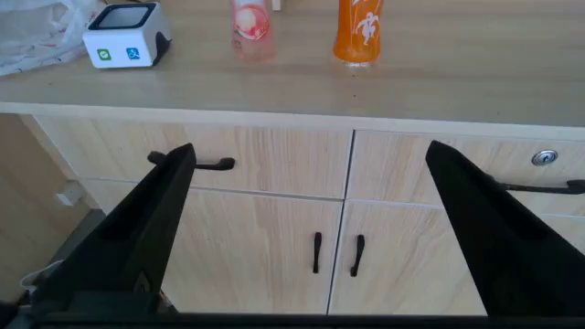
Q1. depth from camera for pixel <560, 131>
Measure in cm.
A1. Around 33.2 centimeters.

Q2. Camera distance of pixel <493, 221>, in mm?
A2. Its depth is about 83 millimeters.

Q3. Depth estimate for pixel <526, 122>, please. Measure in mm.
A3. Looks like 334 millimeters.

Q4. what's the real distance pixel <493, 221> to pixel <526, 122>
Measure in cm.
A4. I get 33.3 centimeters.

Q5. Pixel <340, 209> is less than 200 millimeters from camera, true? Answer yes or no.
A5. No.

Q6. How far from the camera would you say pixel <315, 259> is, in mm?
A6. Close to 603 millimeters.

